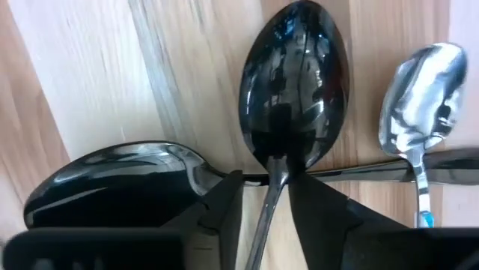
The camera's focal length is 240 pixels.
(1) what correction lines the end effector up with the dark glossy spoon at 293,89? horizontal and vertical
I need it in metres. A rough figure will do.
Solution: right: 0.01; up: 0.04
